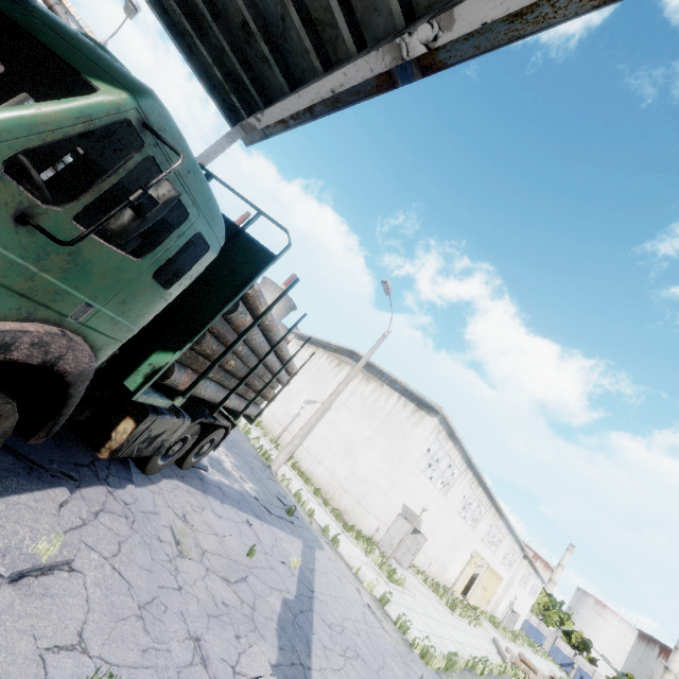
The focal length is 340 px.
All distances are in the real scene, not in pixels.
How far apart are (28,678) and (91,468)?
3.26 metres

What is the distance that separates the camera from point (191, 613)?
428 centimetres

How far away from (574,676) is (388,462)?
69.4 meters

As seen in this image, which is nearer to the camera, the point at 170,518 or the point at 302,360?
the point at 170,518

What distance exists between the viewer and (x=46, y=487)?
4180mm

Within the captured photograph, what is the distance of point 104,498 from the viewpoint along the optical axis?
492 centimetres

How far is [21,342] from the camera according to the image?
249 cm

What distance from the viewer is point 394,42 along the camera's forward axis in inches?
198

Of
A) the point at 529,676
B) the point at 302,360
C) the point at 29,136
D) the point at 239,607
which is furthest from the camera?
the point at 302,360

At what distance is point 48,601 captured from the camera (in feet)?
10.1

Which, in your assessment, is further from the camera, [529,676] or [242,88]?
[529,676]

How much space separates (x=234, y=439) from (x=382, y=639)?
9.56 meters

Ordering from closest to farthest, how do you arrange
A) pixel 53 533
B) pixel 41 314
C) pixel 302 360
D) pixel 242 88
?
pixel 41 314 → pixel 53 533 → pixel 242 88 → pixel 302 360

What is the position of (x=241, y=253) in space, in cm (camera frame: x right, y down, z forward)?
(-129, -114, 446)

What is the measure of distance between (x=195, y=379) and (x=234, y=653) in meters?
3.50

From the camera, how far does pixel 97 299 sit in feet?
9.36

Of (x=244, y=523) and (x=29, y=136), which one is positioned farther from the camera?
(x=244, y=523)

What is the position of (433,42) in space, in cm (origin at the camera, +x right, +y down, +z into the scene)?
(129, -408, 467)

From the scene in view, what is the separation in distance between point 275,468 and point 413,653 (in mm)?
8412

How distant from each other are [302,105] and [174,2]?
4187 mm

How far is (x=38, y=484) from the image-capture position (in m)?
4.14

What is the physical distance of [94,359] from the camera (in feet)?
10.7

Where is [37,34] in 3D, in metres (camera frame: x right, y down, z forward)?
(-1.91, -1.93, 2.15)
